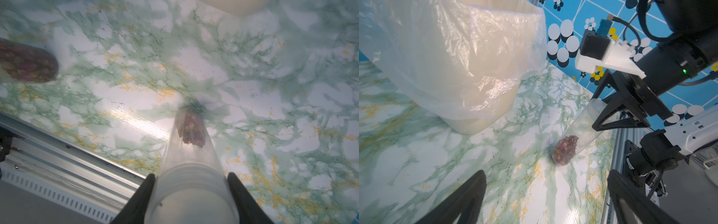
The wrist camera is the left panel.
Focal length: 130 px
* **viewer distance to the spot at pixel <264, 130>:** 26.5cm
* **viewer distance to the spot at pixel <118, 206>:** 6.7cm
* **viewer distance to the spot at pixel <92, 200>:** 28.5cm
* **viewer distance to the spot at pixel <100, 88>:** 25.0cm
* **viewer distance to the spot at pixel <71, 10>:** 22.8cm
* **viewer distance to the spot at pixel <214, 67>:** 24.4cm
